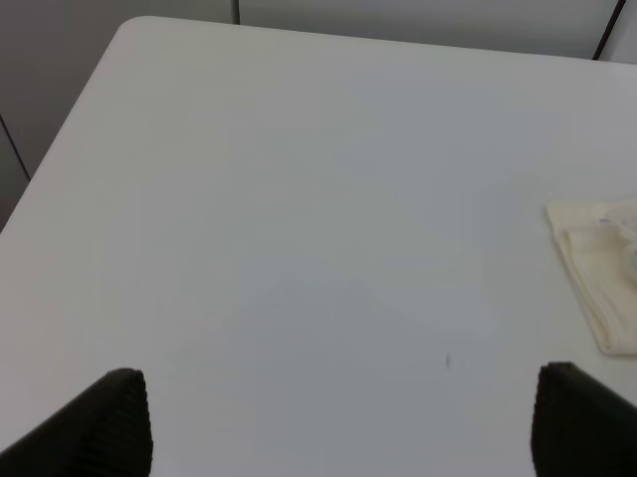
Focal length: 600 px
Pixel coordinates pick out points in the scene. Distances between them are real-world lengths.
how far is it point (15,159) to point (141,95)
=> 426 mm
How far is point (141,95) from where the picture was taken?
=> 530 mm
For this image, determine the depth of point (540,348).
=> 393 mm
